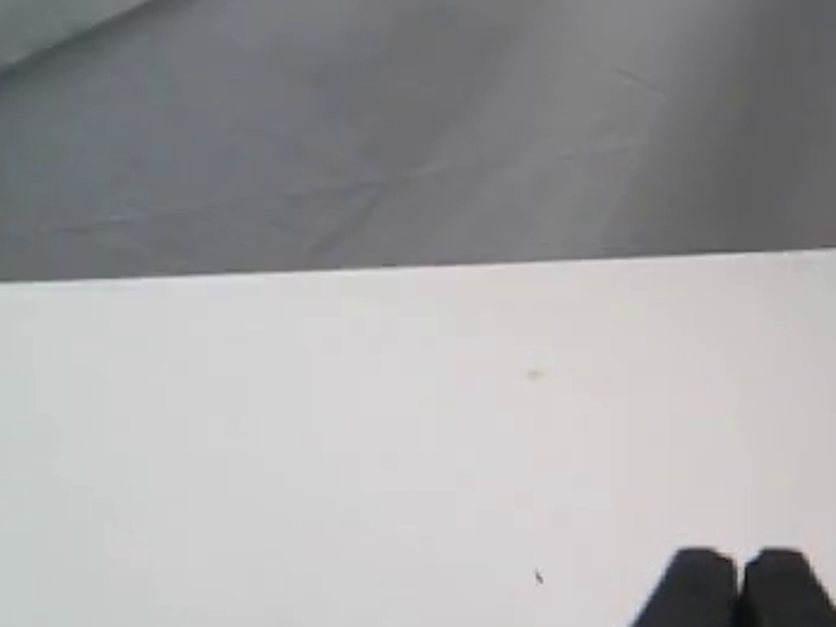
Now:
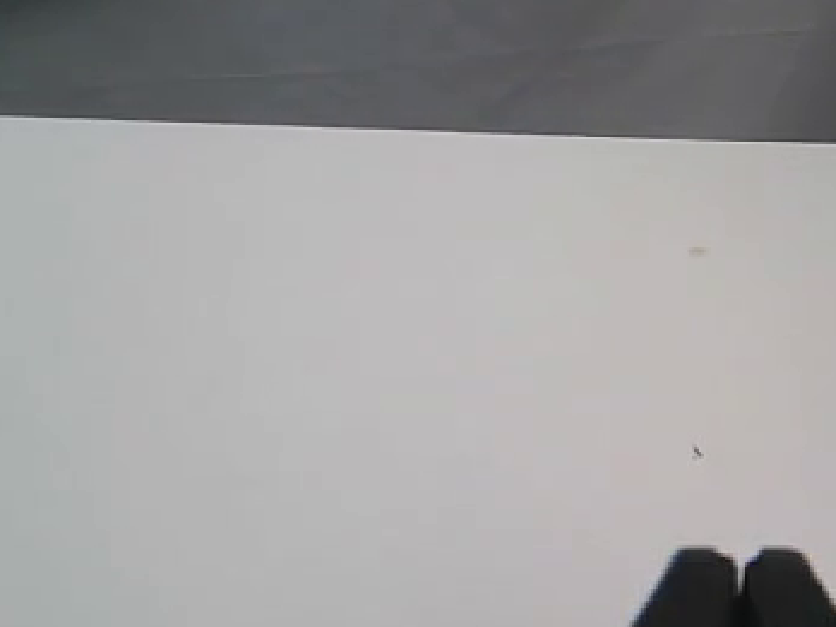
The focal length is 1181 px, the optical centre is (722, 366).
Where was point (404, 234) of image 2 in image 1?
[231, 382]
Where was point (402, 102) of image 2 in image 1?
[235, 241]
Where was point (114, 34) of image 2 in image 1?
out of view
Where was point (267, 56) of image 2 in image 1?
[88, 205]
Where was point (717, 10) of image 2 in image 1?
[550, 132]
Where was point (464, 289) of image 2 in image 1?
[296, 434]
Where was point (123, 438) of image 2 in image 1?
out of view
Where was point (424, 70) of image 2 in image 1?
[255, 208]
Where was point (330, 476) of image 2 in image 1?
out of view
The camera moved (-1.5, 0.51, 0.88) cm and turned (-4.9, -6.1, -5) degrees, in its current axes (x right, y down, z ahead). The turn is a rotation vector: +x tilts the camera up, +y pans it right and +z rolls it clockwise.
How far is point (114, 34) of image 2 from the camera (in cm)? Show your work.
Same point in image 1: out of view, so can't triangulate
Depth by eye ≈ 110.1 cm
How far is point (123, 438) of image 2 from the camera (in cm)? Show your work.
Same point in image 1: out of view, so can't triangulate
Depth by eye ≈ 43.0 cm
